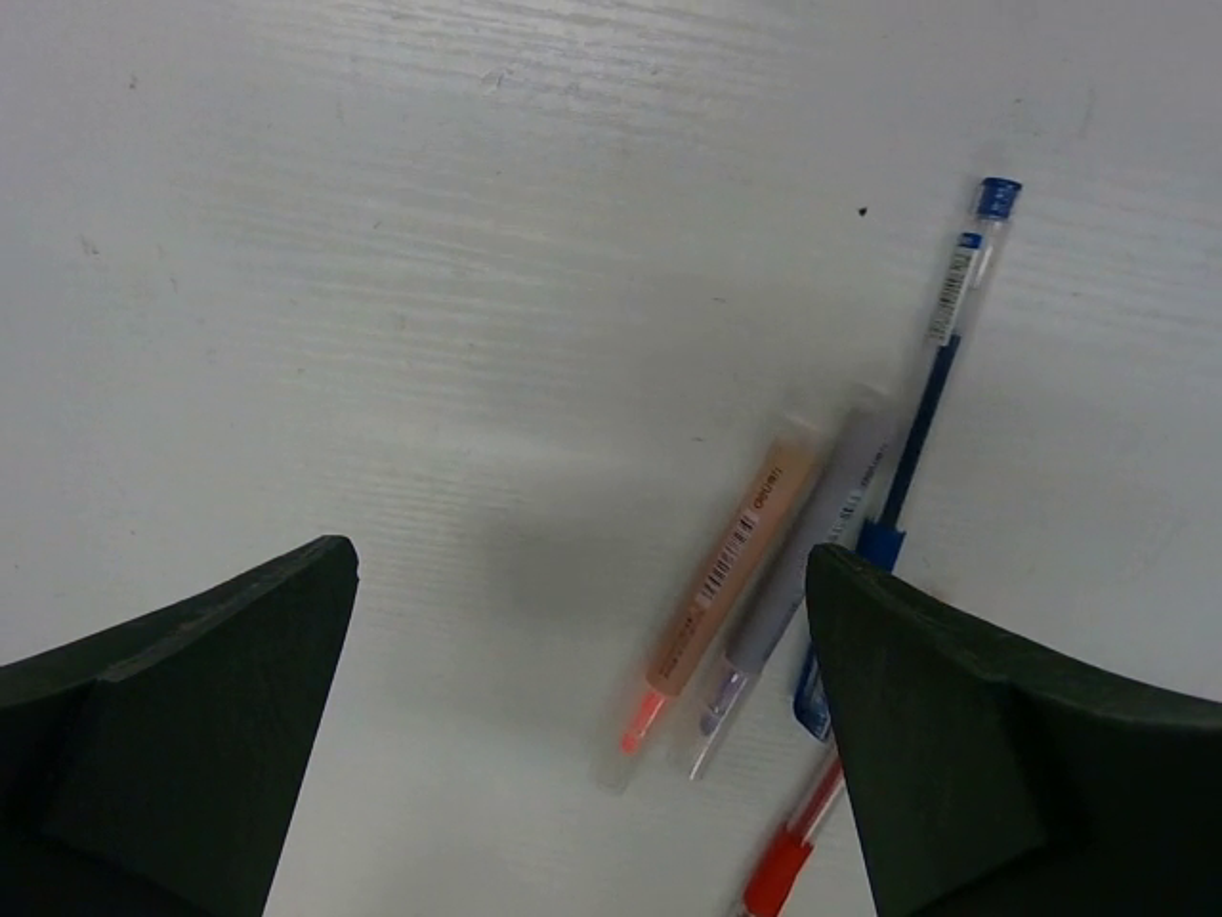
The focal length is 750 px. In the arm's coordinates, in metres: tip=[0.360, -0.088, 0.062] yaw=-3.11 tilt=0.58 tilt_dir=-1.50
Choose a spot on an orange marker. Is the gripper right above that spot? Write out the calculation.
Orange marker: at (778, 486)
Where the gripper would land: (587, 482)
Offset right in the picture ≈ 0.048 m
Offset up in the picture ≈ 0.001 m
Picture right, in the arm's axes = (cos(yaw), sin(yaw)) = (cos(-3.11), sin(-3.11)) = (-1.000, -0.032)
Picture up, in the arm's axes = (-sin(yaw), cos(yaw)) = (0.032, -1.000)
Move = offset right * picture right + offset up * picture up = 0.048 * (-1.000, -0.032) + 0.001 * (0.032, -1.000) = (-0.048, -0.003) m
Target = tip + move = (0.360, -0.088) + (-0.048, -0.003) = (0.312, -0.091) m
Length of the move = sqrt((-0.048)^2 + (-0.003)^2) = 0.048 m
Lined up (within 0.02 m)? 0.048 >= 0.02, so no
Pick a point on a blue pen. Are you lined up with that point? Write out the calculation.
Blue pen: at (978, 249)
Where the gripper would land: (587, 482)
Offset right in the picture ≈ 0.089 m
Offset up in the picture ≈ 0.059 m
Picture right, in the arm's axes = (cos(yaw), sin(yaw)) = (cos(-3.11), sin(-3.11)) = (-1.000, -0.032)
Picture up, in the arm's axes = (-sin(yaw), cos(yaw)) = (0.032, -1.000)
Move = offset right * picture right + offset up * picture up = 0.089 * (-1.000, -0.032) + 0.059 * (0.032, -1.000) = (-0.087, -0.062) m
Target = tip + move = (0.360, -0.088) + (-0.087, -0.062) = (0.273, -0.150) m
Length of the move = sqrt((-0.087)^2 + (-0.062)^2) = 0.107 m
Lined up (within 0.02 m)? 0.107 >= 0.02, so no
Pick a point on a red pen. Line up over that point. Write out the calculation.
Red pen: at (774, 877)
Where the gripper would land: (587, 482)
Offset right in the picture ≈ 0.057 m
Offset up in the picture ≈ -0.125 m
Picture right, in the arm's axes = (cos(yaw), sin(yaw)) = (cos(-3.11), sin(-3.11)) = (-1.000, -0.032)
Picture up, in the arm's axes = (-sin(yaw), cos(yaw)) = (0.032, -1.000)
Move = offset right * picture right + offset up * picture up = 0.057 * (-1.000, -0.032) + (-0.125) * (0.032, -1.000) = (-0.061, 0.123) m
Target = tip + move = (0.360, -0.088) + (-0.061, 0.123) = (0.299, 0.035) m
Length of the move = sqrt((-0.061)^2 + 0.123^2) = 0.137 m
Lined up already (within 0.02 m)? 0.137 >= 0.02, so no
